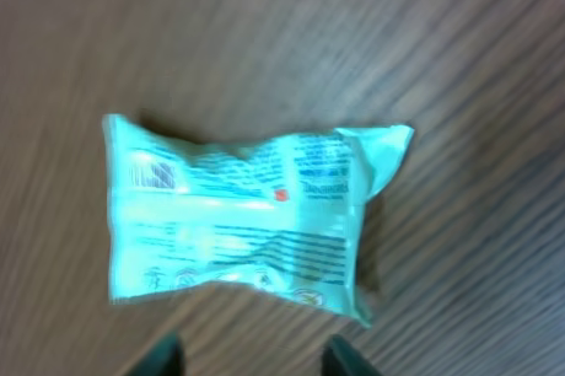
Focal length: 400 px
To line the gripper up with the green packet at (233, 213), it needs to move 0.8 cm left.
Projected onto the approach axis, the distance from the fingertips to the green packet at (233, 213) comes to 8.2 cm.
